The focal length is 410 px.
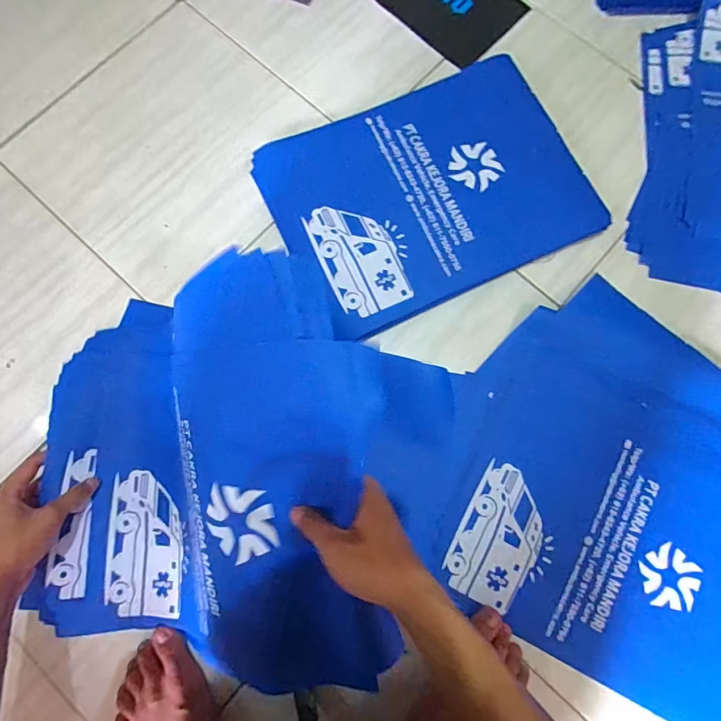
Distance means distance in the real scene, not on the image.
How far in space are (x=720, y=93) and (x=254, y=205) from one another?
75.9 cm

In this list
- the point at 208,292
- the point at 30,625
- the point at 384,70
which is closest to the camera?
the point at 208,292

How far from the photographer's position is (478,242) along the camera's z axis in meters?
0.568

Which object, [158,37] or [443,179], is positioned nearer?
[443,179]

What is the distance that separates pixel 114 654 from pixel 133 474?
0.220m

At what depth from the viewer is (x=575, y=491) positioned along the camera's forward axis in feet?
1.754

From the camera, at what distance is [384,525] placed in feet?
1.054

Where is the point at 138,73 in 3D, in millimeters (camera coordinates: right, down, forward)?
(-359, -464, 656)

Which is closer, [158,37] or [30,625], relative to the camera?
[30,625]

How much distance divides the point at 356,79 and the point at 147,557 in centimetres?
76.6

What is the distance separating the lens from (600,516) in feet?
1.740

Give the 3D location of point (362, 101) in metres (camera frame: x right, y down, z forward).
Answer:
(0.003, -0.419, 0.656)

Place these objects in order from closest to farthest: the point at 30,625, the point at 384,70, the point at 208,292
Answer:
the point at 208,292
the point at 30,625
the point at 384,70

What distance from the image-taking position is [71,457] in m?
0.508

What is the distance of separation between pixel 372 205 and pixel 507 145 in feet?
0.731

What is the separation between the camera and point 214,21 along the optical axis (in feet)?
2.204

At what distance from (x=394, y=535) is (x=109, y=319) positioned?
19.95 inches

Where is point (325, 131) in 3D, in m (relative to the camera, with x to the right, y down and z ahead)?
(-0.053, -0.341, 0.603)

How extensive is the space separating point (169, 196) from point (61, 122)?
0.224 meters

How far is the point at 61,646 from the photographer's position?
19.94 inches

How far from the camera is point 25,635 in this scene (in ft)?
1.646

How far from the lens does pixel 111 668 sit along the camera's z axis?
19.81 inches

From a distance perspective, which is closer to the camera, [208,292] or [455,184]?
[208,292]
